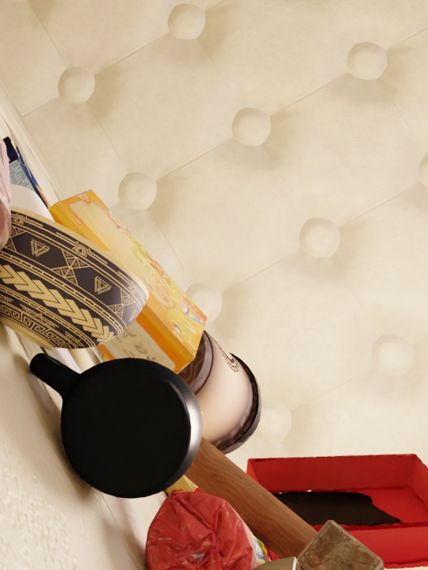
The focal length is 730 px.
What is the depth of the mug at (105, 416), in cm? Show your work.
Edges: (32, 359), (190, 465)
True size ≈ 12.2 cm
Apparent size = sqrt((190 - 32)^2 + (465 - 359)^2) = 190 px
Depth = focal length * true size / apparent size = 730 * 12.2 / 190 = 46.9 cm
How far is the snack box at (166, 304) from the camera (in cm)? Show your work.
Edges: (50, 206), (191, 362)
True size ≈ 21.5 cm
Apparent size = sqrt((191 - 50)^2 + (362 - 206)^2) = 210 px
Depth = focal length * true size / apparent size = 730 * 21.5 / 210 = 74.7 cm
